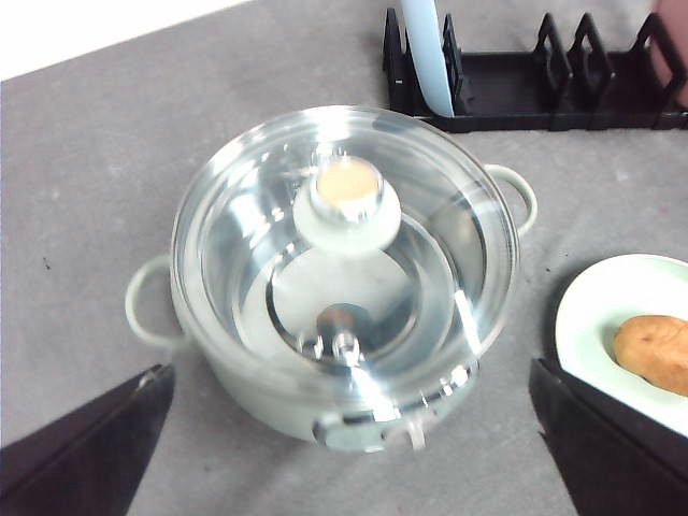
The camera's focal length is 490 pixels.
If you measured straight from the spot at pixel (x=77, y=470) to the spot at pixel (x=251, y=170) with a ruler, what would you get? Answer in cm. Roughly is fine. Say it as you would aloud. thirty-two centimetres
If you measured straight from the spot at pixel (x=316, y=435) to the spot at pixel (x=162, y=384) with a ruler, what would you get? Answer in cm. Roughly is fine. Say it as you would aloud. twenty-four centimetres
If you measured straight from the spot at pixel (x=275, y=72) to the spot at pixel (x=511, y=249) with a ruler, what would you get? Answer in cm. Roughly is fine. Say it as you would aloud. forty-two centimetres
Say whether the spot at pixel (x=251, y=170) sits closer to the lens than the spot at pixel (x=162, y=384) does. no
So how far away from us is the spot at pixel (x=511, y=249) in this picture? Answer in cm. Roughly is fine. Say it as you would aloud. thirty-five centimetres
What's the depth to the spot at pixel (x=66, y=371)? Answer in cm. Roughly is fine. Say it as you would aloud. forty-four centimetres
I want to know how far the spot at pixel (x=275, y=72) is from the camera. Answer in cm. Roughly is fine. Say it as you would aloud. sixty-two centimetres
